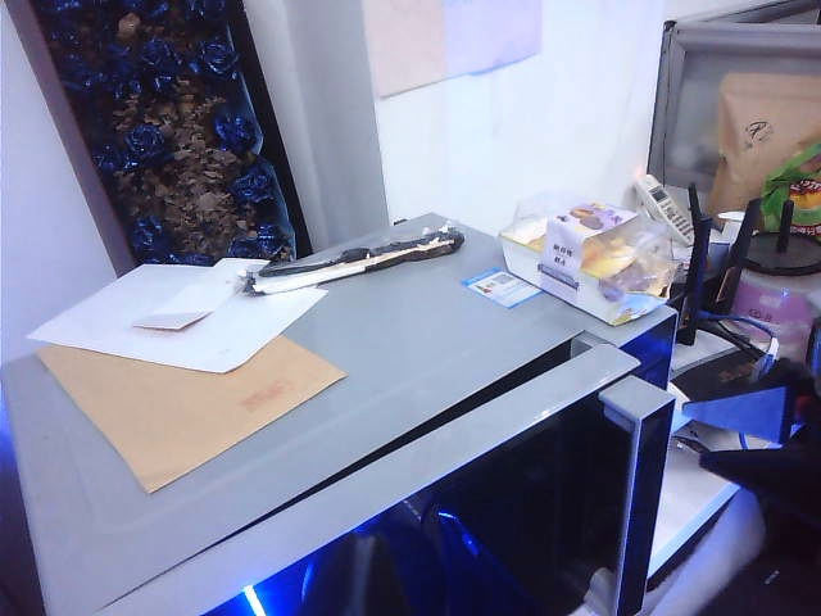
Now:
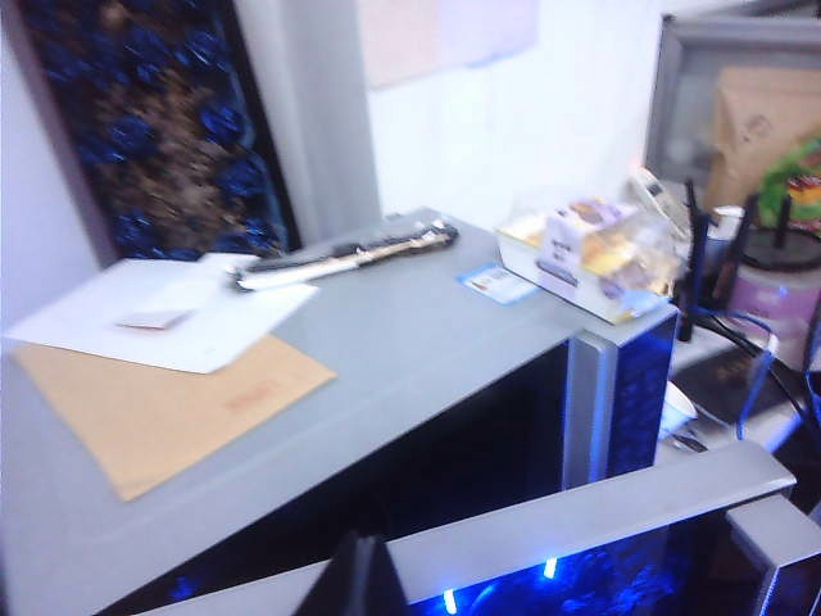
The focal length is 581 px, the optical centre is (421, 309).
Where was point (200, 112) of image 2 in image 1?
[213, 120]
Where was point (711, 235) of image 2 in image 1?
[713, 239]
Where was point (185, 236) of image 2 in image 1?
[199, 242]
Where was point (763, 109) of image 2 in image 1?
[765, 114]
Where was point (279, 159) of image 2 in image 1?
[289, 166]
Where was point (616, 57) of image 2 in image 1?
[619, 64]
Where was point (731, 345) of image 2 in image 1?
[734, 348]
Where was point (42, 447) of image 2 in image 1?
[68, 442]
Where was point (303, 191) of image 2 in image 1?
[312, 197]
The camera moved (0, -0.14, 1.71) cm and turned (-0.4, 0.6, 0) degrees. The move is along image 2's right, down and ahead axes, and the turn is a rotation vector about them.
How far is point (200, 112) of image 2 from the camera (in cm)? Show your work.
In image 1: (213, 120)
Lens distortion: small
Without the rotation = (213, 120) rotated by (0.4, -0.6, 0) degrees = (206, 115)
Shift in x = 206 − 200 = 6 px, too small to triangulate
Depth ≈ 67.3 cm
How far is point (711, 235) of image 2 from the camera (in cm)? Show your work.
In image 1: (713, 239)
Lens distortion: small
Without the rotation = (713, 239) rotated by (0.4, -0.6, 0) degrees = (706, 235)
Shift in x = 706 − 711 = -5 px, too small to triangulate
Depth ≈ 88.9 cm
